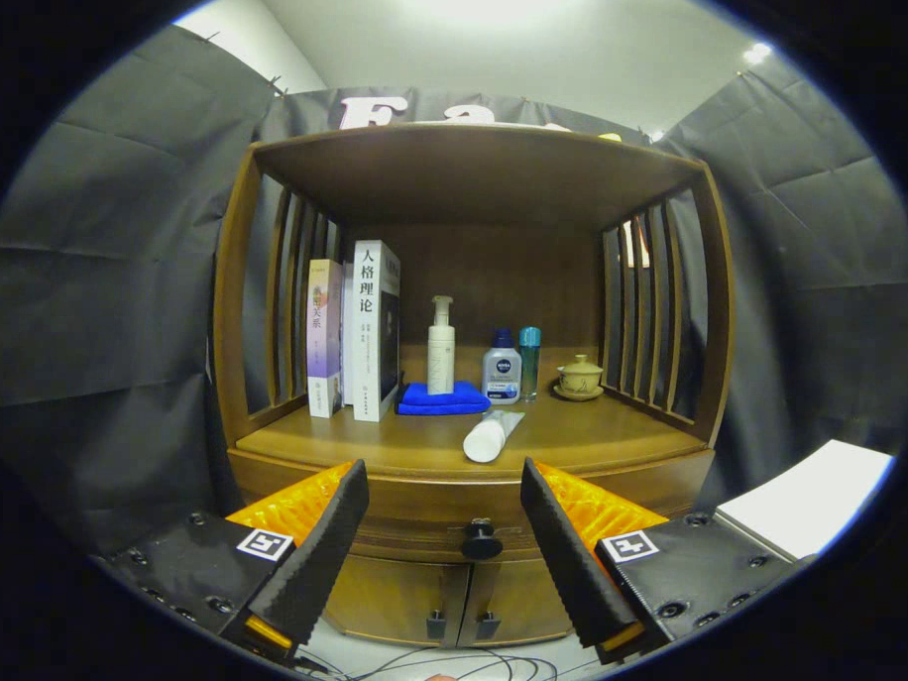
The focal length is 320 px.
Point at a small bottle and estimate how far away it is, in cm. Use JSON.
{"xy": [528, 337], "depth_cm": 51.3}
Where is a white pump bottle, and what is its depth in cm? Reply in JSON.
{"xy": [440, 367], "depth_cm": 51.5}
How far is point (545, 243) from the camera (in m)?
0.61
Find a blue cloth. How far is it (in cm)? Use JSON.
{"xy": [462, 401], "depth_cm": 46.0}
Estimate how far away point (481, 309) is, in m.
0.61
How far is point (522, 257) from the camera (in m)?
0.61
